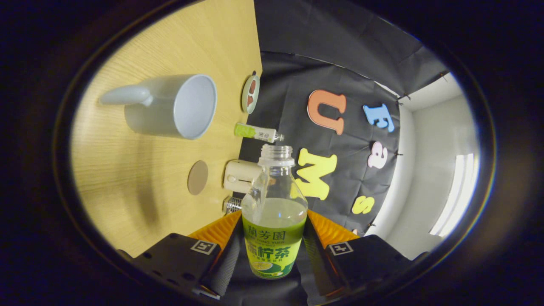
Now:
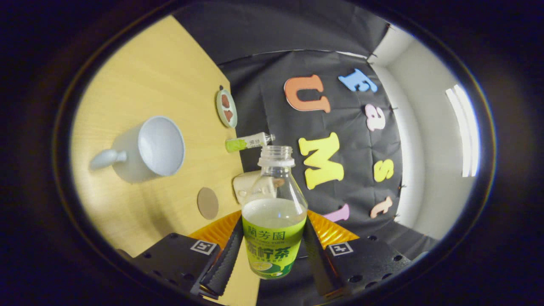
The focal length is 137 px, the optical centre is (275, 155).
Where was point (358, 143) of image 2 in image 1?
[352, 173]
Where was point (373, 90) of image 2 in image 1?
[389, 130]
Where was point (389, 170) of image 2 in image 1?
[368, 207]
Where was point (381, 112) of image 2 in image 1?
[385, 153]
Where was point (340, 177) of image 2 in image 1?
[322, 197]
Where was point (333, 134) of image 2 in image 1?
[334, 156]
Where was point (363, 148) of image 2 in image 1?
[354, 180]
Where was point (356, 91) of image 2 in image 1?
[373, 125]
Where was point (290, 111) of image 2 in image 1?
[305, 119]
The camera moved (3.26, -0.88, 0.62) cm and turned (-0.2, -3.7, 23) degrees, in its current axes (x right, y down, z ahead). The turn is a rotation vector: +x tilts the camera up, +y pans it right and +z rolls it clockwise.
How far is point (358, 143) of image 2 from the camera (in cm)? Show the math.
In image 1: (352, 173)
Lens distortion: too large to triangulate
Depth by eye: about 79.1 cm
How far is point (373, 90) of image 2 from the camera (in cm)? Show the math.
In image 1: (389, 130)
Lens distortion: too large to triangulate
Depth by eye: about 79.3 cm
